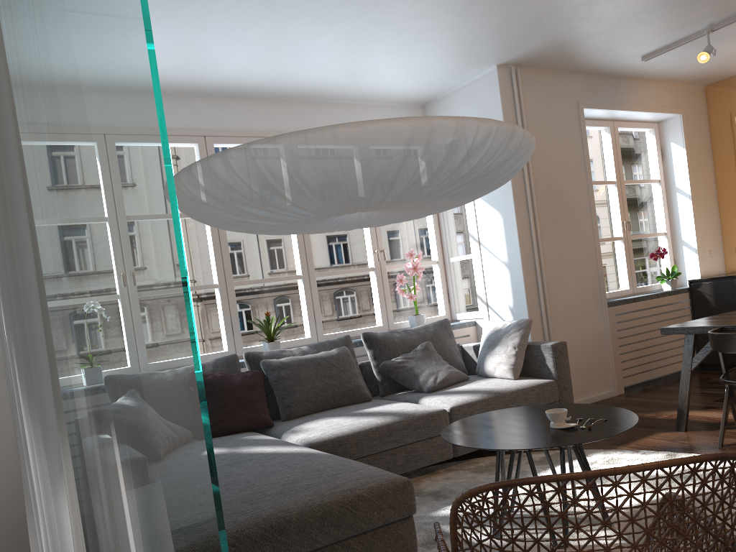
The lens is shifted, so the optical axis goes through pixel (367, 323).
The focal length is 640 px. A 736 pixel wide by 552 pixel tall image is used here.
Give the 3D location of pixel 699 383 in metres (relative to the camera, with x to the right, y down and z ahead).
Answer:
(2.90, 0.52, 5.56)

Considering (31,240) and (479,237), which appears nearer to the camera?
(31,240)

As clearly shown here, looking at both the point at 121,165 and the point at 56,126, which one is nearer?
the point at 121,165

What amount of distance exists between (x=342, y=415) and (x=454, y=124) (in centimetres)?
227

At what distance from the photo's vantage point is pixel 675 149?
6.27m

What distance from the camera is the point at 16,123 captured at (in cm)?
174

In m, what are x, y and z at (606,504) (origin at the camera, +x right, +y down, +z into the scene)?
(1.12, 0.85, 2.99)

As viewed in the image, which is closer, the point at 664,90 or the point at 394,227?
the point at 664,90

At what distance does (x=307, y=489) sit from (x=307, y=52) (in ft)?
9.83

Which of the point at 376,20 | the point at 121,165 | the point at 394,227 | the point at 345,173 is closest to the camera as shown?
the point at 121,165

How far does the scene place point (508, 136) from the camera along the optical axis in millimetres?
2127

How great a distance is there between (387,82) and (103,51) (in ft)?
14.3

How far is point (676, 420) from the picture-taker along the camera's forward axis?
163 inches

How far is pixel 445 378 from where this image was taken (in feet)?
14.4

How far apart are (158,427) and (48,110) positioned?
0.96 meters

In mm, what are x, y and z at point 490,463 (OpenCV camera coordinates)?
(759, 868, 3937)

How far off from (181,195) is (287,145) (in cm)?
55

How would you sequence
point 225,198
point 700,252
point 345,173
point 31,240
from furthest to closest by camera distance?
point 700,252 → point 225,198 → point 345,173 → point 31,240

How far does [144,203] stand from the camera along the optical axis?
0.85m

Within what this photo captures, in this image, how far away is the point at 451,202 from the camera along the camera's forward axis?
2.50 m

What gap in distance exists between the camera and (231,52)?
404 cm

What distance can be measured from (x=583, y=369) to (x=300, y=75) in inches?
128

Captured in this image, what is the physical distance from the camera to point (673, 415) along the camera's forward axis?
15.0ft
